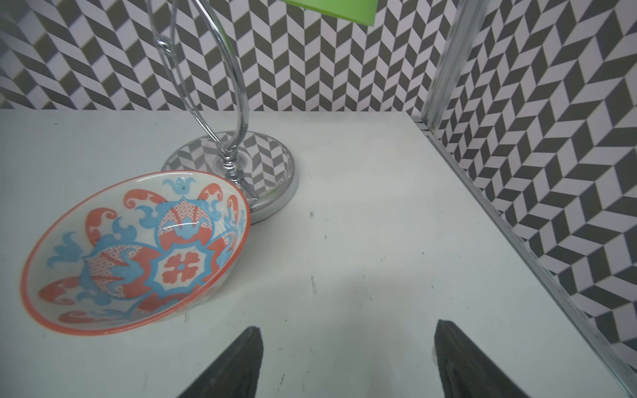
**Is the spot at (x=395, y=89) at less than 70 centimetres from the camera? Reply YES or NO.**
YES

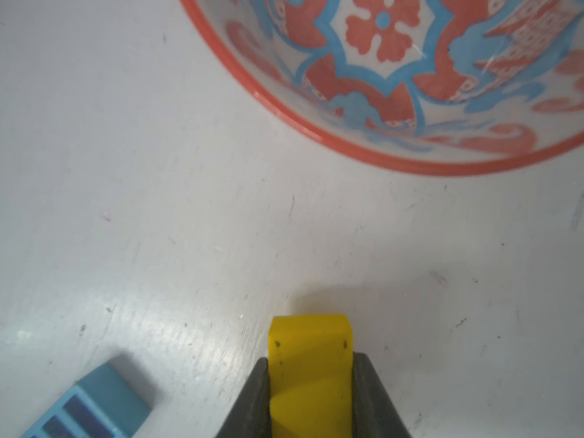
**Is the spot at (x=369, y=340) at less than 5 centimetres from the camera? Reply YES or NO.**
NO

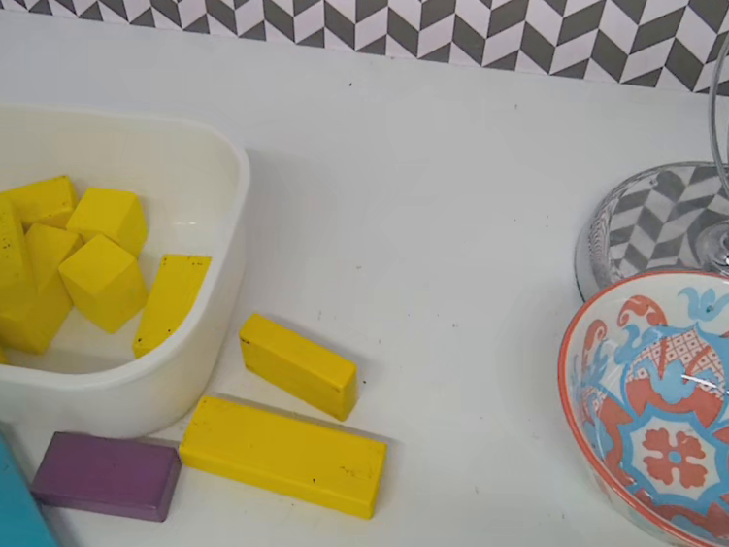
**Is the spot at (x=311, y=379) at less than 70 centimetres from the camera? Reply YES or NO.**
YES

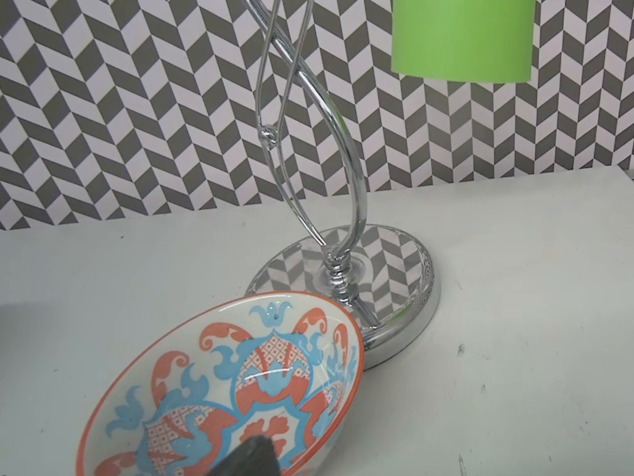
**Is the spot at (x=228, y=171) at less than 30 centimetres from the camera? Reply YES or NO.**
NO

